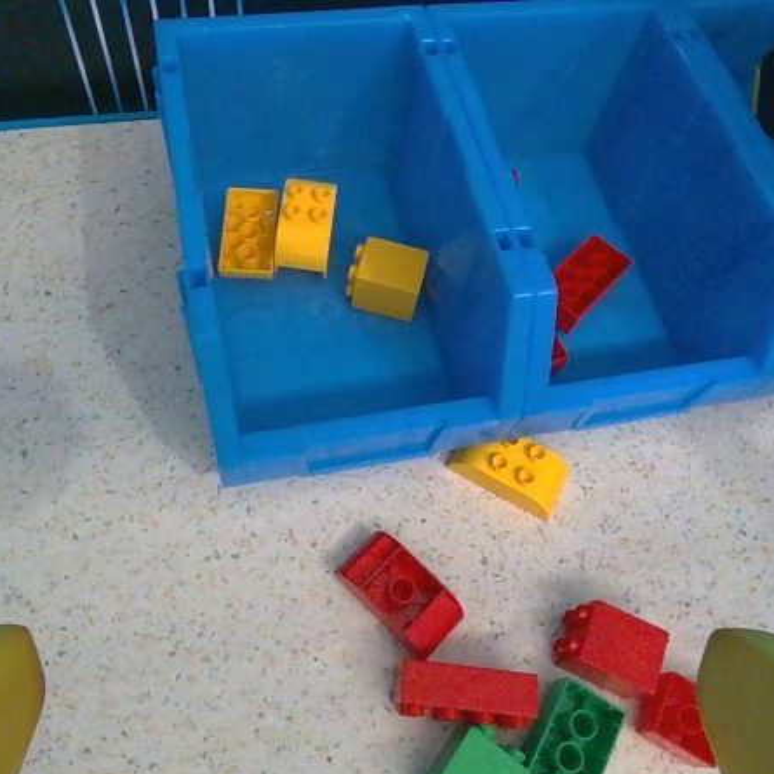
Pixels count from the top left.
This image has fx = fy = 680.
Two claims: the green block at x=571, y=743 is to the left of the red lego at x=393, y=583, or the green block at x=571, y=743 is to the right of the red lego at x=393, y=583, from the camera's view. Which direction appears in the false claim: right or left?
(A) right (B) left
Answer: B
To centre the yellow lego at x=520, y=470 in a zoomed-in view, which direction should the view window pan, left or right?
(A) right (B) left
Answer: A
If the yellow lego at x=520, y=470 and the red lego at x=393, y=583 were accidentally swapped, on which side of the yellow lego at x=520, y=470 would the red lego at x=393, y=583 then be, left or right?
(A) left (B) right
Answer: B
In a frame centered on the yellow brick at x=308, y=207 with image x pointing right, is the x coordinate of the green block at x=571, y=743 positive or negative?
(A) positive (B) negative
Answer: A
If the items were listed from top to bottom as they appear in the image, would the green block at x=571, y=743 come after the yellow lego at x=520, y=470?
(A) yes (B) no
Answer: A
